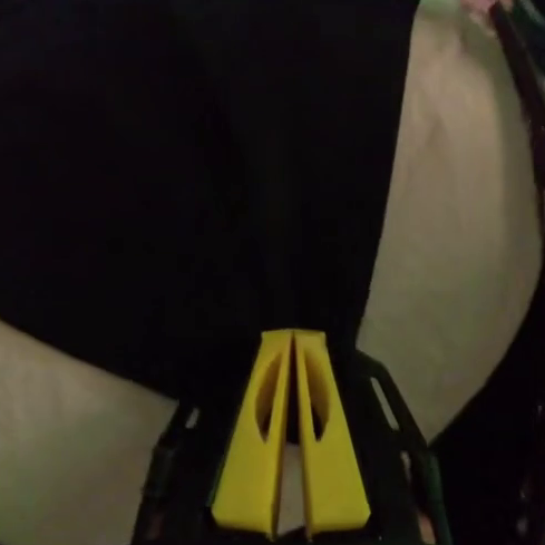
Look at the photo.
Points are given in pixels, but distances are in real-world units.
Calculate the distance from the spot at 289,99 to the spot at 114,144. A rough figure will do. Spell it out.
one hundred fifty-two millimetres
The spot at 142,271 is less than 120 millimetres from camera, true?
no
Now determine: the spot at 186,281 or the spot at 331,130, which is farther from the camera?
the spot at 331,130
From this vantage point, how far off is the spot at 123,453? A rough figure will do. Spell it out.
one hundred seventy-one millimetres
the spot at 114,144 vs the spot at 179,328, which is further away
the spot at 114,144
